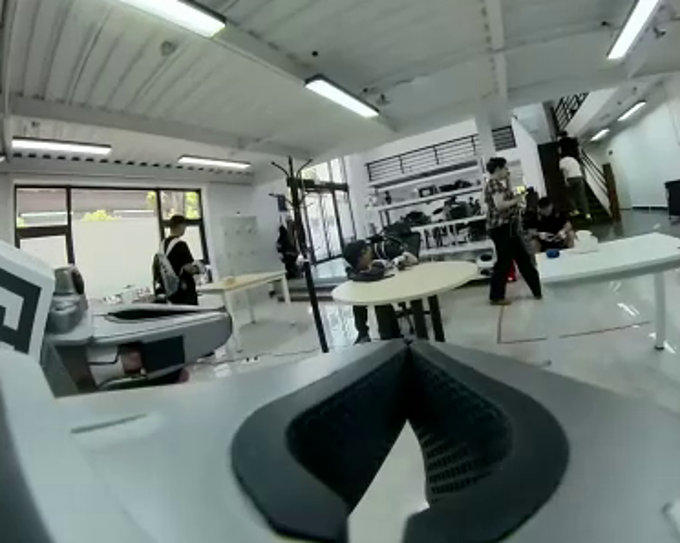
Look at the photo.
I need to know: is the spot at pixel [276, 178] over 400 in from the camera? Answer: no
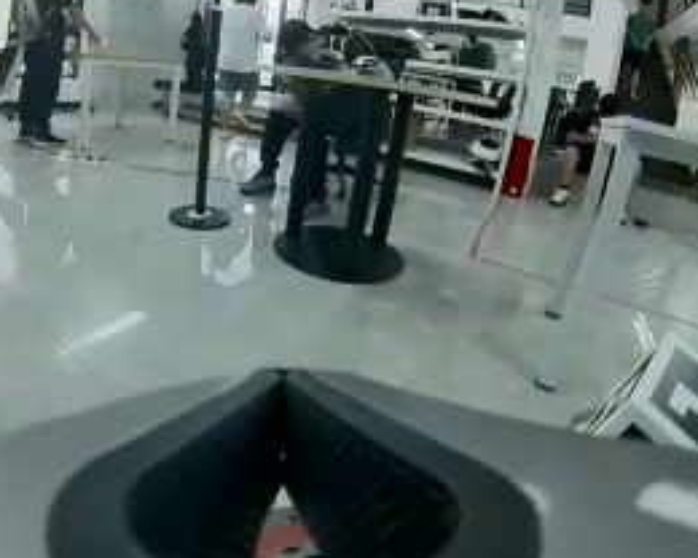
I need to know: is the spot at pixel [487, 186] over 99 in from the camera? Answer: yes
